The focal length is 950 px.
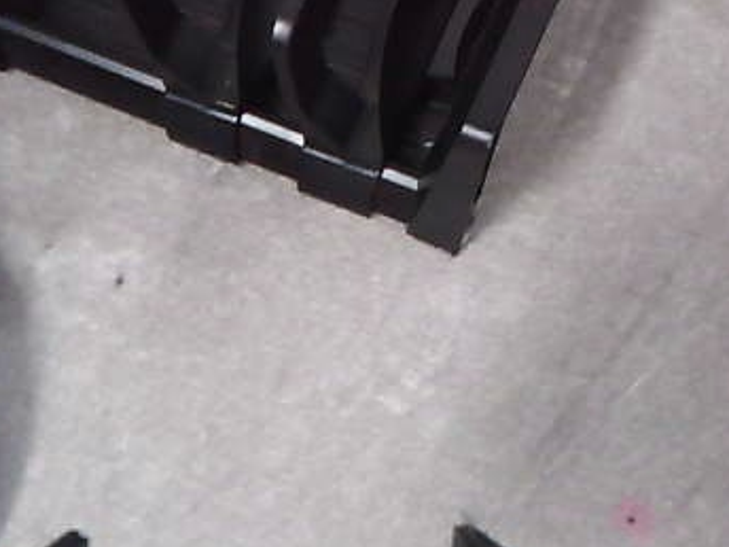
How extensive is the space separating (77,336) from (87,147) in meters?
0.059

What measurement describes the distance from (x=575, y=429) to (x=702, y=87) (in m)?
0.108

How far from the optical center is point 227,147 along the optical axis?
11.13 inches

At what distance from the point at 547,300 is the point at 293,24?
11.2 centimetres

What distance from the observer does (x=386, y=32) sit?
10.59 inches

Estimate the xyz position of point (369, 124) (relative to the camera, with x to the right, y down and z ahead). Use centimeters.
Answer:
(0.1, -4.1, 26.5)

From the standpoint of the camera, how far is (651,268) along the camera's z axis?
281 mm

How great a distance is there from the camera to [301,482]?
264 mm

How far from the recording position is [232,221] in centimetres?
28.4

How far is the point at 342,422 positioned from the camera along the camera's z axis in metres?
0.269

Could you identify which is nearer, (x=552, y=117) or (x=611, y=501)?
(x=611, y=501)

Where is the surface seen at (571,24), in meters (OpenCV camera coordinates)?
(0.061, -0.074, 0.301)

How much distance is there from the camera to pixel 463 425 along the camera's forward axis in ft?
0.882

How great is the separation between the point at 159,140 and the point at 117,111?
17 mm

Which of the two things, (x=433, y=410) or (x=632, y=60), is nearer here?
(x=433, y=410)

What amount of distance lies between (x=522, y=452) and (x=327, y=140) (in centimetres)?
10.1

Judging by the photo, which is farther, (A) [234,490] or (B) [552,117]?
(B) [552,117]

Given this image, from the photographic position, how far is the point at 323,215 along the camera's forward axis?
0.285 metres

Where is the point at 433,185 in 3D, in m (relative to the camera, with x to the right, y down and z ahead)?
(0.017, -0.022, 0.240)

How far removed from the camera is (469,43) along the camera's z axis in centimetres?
29.0

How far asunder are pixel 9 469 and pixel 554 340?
160 millimetres
